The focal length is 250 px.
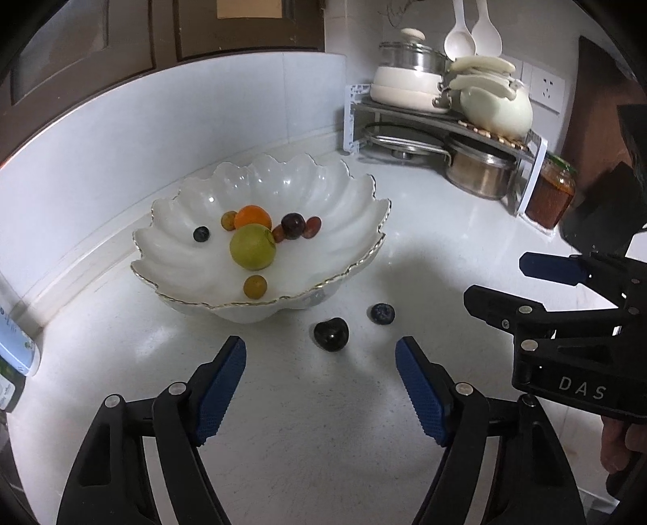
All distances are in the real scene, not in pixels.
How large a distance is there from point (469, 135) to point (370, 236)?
31.1cm

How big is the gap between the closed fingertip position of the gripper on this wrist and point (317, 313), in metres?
0.104

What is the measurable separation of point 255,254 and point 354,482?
0.217 metres

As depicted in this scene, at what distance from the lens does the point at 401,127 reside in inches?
21.62

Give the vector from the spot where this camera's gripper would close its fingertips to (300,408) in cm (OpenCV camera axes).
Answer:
(-1.6, 6.9, 4.1)

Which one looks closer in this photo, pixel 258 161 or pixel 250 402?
pixel 250 402

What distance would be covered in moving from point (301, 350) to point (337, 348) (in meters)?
0.033

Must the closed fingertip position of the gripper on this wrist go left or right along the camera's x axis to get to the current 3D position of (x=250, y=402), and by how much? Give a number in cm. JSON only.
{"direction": "left", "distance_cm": 5.6}

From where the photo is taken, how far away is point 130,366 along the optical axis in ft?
0.608

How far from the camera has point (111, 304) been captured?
0.781 ft

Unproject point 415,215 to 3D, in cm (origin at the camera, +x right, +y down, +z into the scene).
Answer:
(14.4, -8.9, 34.9)

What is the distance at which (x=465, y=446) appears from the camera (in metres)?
0.046

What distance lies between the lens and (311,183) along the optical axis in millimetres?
342

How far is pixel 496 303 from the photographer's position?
0.106 metres

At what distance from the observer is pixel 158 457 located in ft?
0.426

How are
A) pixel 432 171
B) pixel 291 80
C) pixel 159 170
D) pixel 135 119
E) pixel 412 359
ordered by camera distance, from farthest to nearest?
pixel 432 171
pixel 291 80
pixel 159 170
pixel 135 119
pixel 412 359

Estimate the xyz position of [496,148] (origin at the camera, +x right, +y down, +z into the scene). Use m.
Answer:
(0.330, -0.238, 0.336)

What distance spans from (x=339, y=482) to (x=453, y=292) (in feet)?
0.715

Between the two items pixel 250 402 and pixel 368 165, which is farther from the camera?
pixel 368 165

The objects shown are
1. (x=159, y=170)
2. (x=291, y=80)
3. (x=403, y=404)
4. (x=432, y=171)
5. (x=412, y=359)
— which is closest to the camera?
(x=412, y=359)

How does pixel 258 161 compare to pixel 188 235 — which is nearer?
pixel 188 235

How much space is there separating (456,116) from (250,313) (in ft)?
1.702

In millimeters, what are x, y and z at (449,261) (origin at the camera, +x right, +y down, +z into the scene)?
(160, -17, 281)

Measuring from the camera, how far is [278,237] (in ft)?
0.945

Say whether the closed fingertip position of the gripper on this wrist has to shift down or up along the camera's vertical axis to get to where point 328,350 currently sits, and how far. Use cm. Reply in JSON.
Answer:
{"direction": "down", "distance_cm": 2.8}

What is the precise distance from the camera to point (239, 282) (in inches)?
9.99

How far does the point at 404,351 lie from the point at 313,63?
540 millimetres
